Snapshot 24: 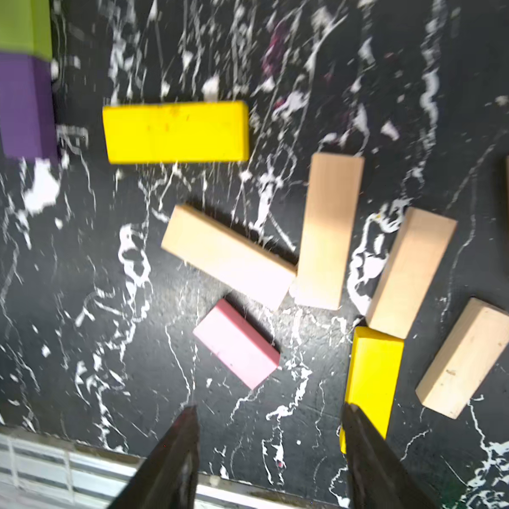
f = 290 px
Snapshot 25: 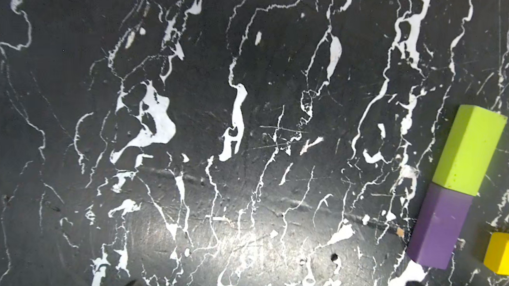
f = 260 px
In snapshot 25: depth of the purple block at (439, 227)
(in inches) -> Approximately 8.0 inches.
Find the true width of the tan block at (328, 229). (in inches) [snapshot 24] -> Approximately 1.2 inches.
